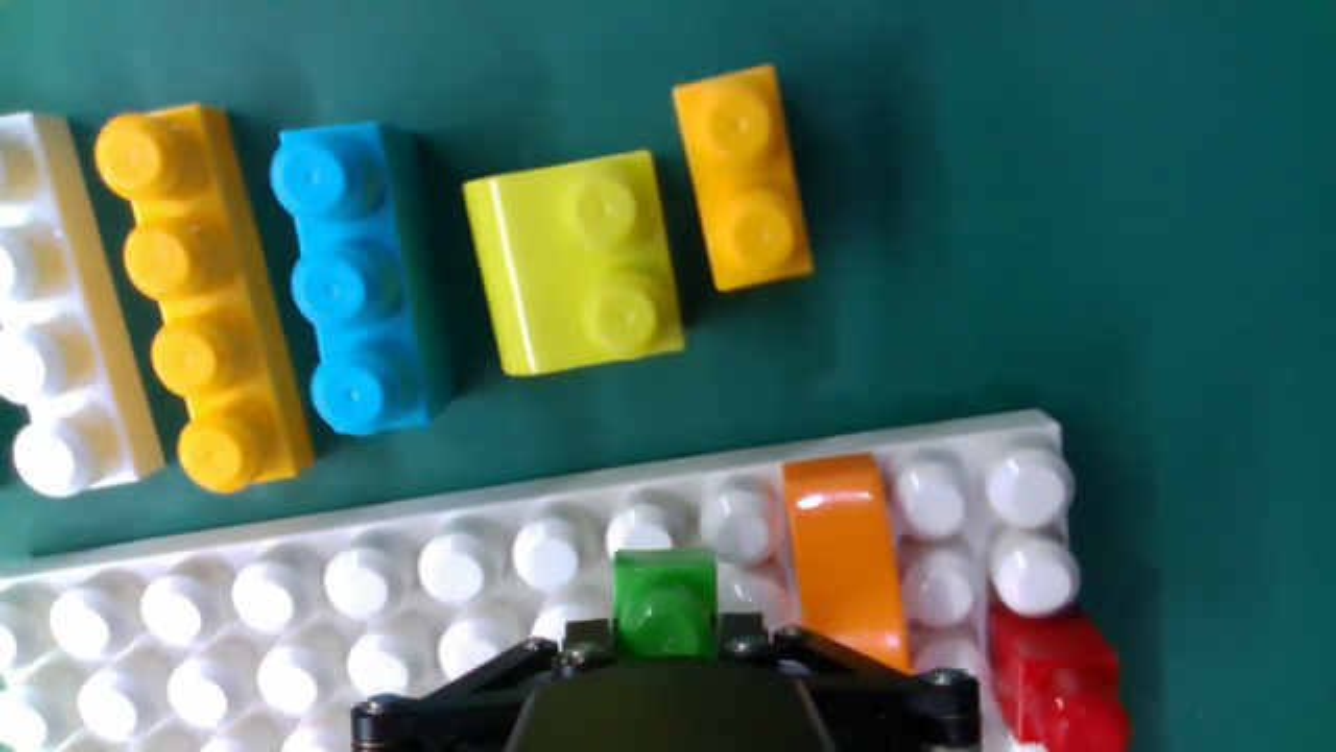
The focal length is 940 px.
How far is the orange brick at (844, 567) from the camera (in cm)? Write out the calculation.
True span ≈ 3.2 cm
Endpoints: (795, 575), (894, 560)
Span in the image = sqrt((894 - 795)^2 + (575 - 560)^2) = 100 px
Distance = focal length * true span / span in the image = 940 * 3.2 / 100 = 30.1 cm
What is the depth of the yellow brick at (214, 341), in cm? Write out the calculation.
True span ≈ 12.0 cm
Endpoints: (154, 113), (251, 481)
Span in the image = sqrt((251 - 154)^2 + (481 - 113)^2) = 381 px
Distance = focal length * true span / span in the image = 940 * 12.0 / 381 = 29.6 cm
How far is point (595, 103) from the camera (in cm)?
32.4
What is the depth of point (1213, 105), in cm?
32.2
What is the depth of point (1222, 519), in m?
0.353
